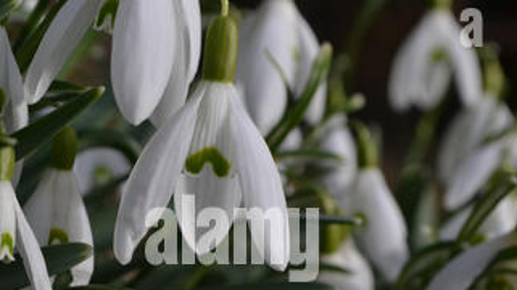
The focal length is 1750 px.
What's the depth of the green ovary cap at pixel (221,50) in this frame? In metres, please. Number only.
0.214
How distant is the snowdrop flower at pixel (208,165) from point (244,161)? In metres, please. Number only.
0.007
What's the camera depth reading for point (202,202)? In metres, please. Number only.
0.216
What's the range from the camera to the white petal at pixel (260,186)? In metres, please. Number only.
0.206
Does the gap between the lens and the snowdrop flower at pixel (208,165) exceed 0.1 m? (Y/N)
Y.
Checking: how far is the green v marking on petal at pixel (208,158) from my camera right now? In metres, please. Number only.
0.212
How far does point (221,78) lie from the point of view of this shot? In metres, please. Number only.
0.213
